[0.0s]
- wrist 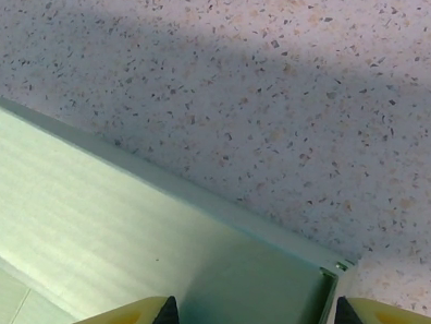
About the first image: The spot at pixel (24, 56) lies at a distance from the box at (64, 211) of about 19.8 cm.
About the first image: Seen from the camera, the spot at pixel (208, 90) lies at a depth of 22.0 cm.
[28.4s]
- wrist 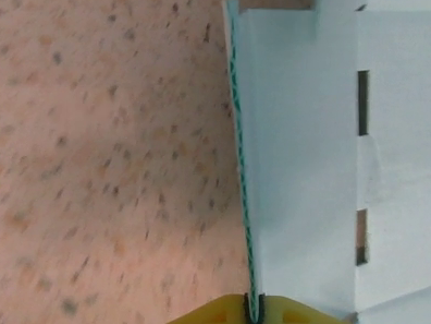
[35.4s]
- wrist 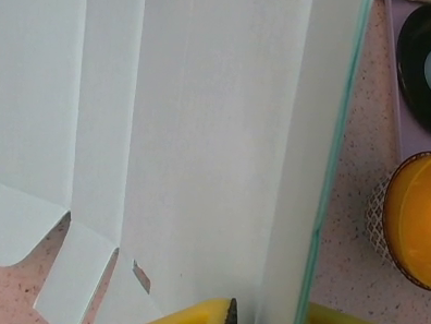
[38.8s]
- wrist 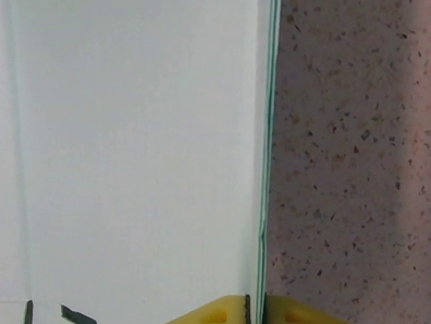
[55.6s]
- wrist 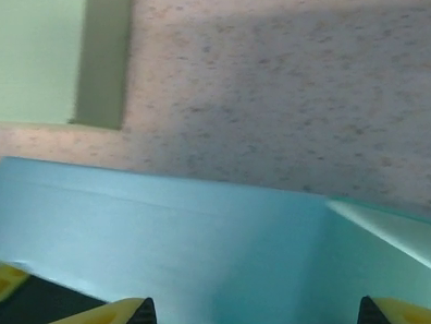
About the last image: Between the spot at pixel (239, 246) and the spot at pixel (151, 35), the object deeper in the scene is the spot at pixel (151, 35).
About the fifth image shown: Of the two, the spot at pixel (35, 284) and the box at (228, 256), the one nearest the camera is the box at (228, 256).
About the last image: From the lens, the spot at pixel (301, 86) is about 23.1 cm away.
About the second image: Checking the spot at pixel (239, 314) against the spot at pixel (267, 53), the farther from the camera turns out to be the spot at pixel (267, 53).
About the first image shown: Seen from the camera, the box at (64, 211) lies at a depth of 11.1 cm.
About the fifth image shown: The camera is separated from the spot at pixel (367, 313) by 8.4 cm.
